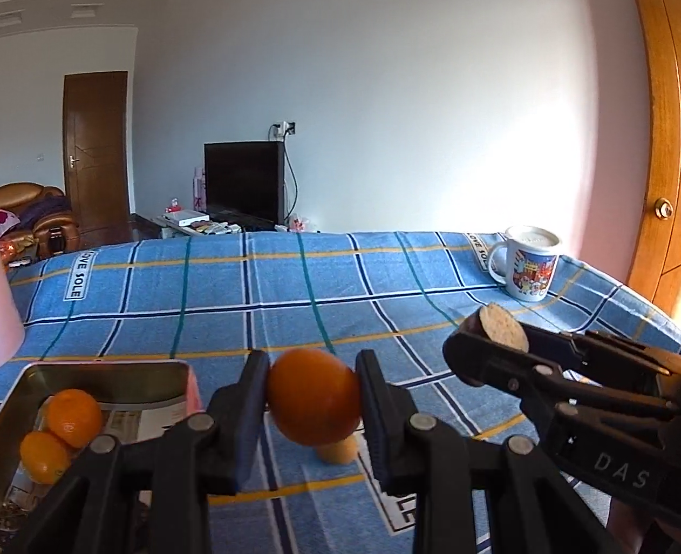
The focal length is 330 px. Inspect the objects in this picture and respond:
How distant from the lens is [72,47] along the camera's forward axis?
7.190 feet

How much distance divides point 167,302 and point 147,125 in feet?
12.114

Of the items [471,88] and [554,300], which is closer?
[554,300]

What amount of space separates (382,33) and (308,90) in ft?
1.707

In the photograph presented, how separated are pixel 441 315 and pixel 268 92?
1816 mm

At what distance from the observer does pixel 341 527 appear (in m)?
0.149

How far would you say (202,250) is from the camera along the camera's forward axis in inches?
16.15

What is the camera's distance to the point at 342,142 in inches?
59.04

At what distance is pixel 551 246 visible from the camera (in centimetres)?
42.2

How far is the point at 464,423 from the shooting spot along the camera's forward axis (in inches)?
9.19

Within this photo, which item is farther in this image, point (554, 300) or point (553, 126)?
point (553, 126)

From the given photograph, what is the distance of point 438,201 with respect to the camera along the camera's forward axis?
4.255 feet

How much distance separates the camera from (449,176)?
123.6 centimetres

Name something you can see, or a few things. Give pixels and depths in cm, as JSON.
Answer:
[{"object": "printed mug", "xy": [531, 262], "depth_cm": 42.9}, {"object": "small yellowish fruit", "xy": [338, 451], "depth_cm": 18.7}]

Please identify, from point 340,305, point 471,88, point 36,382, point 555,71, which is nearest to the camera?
point 36,382

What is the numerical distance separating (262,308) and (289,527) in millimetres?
262

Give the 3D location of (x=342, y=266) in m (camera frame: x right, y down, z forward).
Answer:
(0.003, -0.014, 0.448)

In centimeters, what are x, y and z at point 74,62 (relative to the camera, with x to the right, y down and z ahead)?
(-309.9, -260.7, 232.0)
